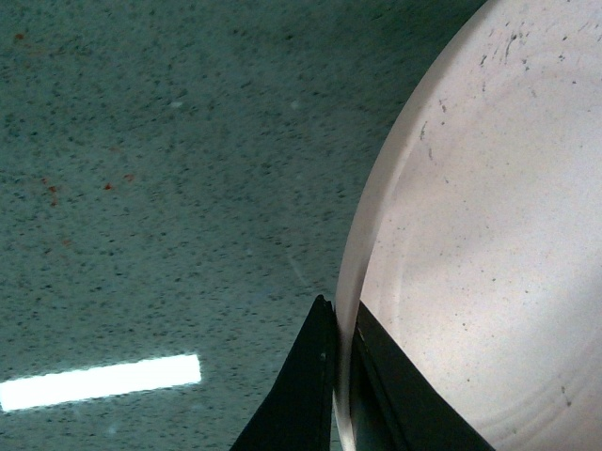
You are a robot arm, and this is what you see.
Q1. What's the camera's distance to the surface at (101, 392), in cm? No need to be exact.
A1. 22 cm

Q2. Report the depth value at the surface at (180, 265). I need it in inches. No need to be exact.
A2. 8 in

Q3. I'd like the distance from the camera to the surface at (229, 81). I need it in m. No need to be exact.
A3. 0.20 m

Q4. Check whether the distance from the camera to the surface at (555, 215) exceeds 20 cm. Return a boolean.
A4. False

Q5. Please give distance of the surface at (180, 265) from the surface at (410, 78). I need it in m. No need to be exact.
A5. 0.17 m

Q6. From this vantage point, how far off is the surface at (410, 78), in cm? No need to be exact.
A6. 21 cm

